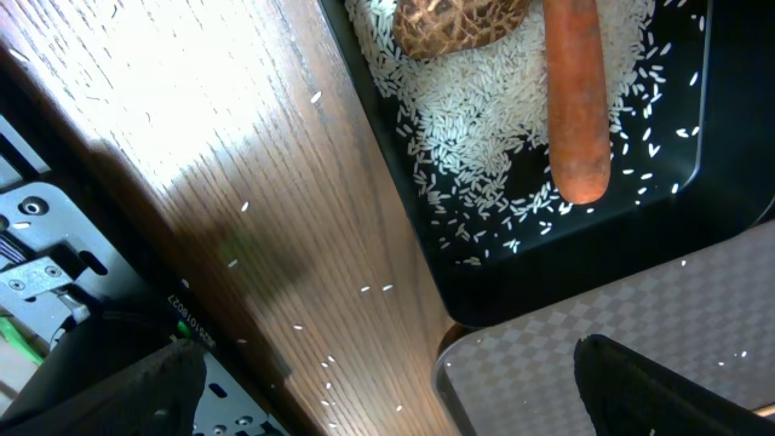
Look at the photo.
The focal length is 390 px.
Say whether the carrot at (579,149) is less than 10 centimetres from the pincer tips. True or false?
false

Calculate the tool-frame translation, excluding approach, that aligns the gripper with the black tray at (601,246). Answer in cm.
13.2 centimetres to the right, 5.1 centimetres down

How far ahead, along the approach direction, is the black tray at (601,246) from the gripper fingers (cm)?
14.2 centimetres

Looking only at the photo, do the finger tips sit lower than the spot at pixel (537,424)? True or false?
false

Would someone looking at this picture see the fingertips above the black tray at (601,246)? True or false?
false

